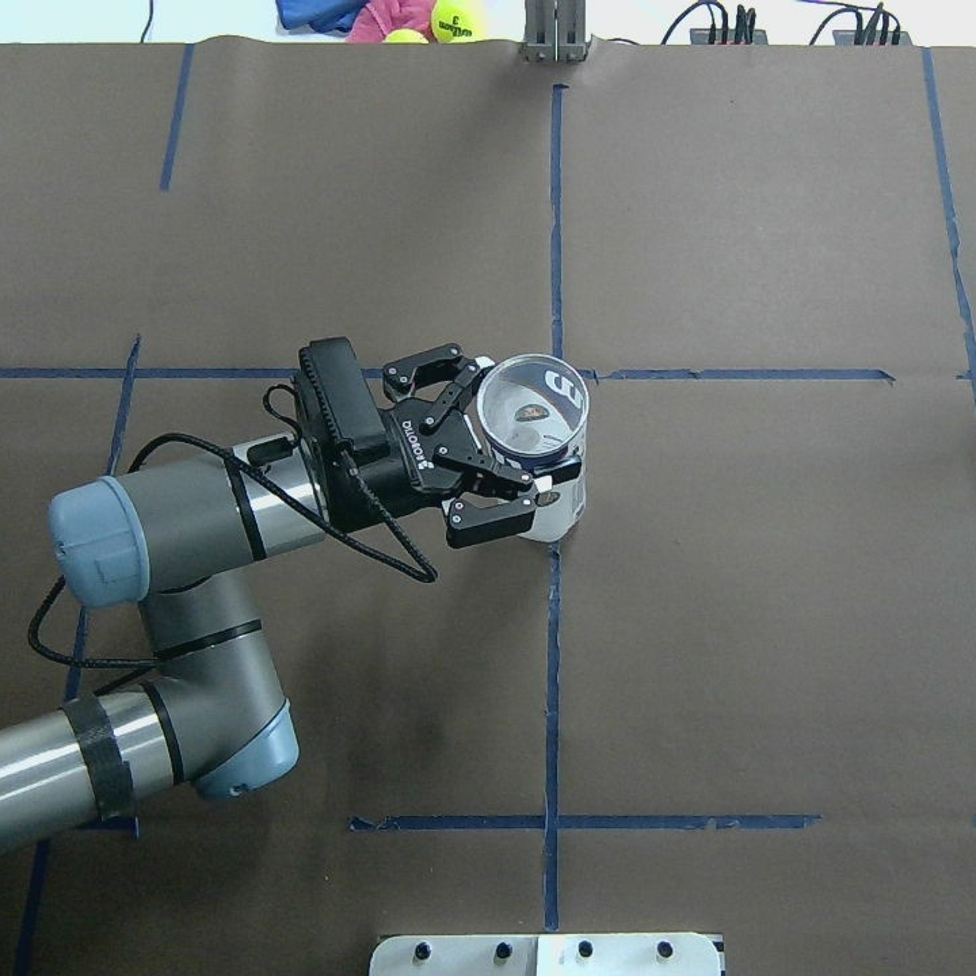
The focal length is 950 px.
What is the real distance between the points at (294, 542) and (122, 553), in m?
0.099
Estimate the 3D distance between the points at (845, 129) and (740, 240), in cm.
18.3
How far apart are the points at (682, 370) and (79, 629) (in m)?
0.580
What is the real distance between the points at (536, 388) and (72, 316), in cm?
50.6
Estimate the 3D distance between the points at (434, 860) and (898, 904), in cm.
36.3
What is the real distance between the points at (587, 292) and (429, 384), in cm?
30.7
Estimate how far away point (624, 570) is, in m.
0.831
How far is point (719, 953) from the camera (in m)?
0.715
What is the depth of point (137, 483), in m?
0.565
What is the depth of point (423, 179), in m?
0.976
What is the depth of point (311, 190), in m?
0.972
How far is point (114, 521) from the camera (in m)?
0.550
